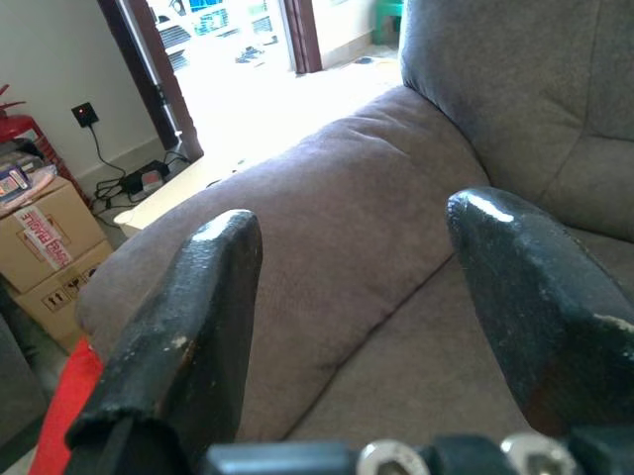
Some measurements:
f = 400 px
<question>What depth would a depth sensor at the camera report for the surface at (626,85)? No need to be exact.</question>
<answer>45 cm</answer>
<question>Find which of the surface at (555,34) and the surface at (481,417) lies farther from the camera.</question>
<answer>the surface at (555,34)</answer>
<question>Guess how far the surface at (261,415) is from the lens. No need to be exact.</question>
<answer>36 cm</answer>
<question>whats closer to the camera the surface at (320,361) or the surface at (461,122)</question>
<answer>the surface at (320,361)</answer>
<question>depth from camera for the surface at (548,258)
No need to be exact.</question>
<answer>6 cm</answer>
